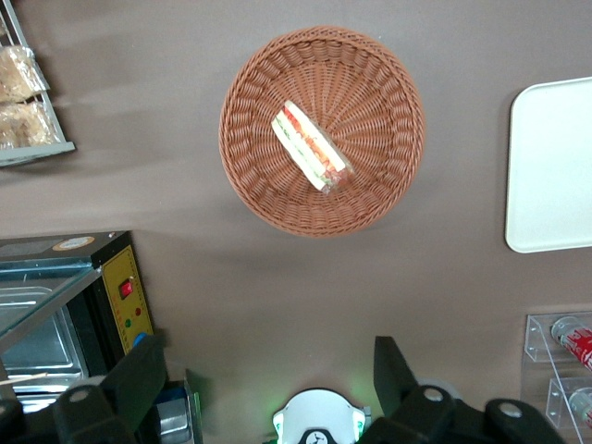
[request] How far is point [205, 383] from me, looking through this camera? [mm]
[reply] 733
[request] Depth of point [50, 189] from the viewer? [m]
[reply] 0.615
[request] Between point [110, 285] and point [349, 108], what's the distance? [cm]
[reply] 45.3
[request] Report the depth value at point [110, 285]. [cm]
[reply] 55.5
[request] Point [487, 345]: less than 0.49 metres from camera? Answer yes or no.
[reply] No.
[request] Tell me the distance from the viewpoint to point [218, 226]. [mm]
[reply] 621
